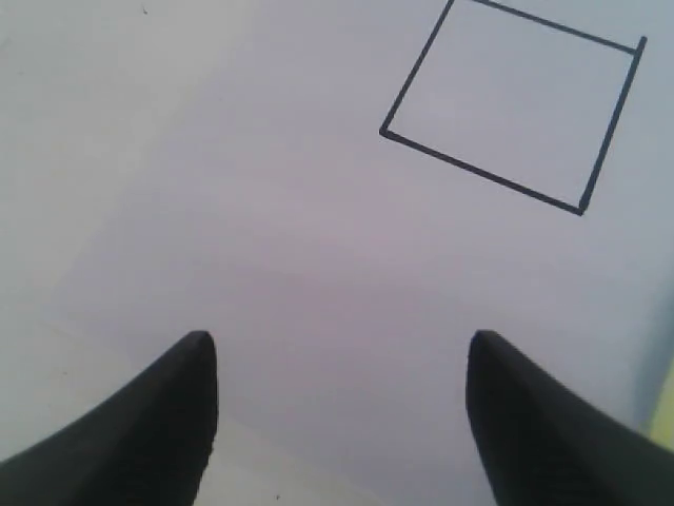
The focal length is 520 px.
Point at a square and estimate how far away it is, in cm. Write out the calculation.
Pixel: (516, 105)
Edges: (419, 57), (615, 127)
Span in pixels = √((615 - 419)² + (127 - 57)²) = 208 px
Real span ≈ 9.7 cm
Distance = focal length · real span / span in pixels = 520 · 9.7 / 208 = 24.2 cm
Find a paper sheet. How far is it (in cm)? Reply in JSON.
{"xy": [317, 211], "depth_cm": 22.9}
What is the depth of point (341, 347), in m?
0.204
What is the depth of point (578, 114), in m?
0.243
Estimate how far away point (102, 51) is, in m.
0.274
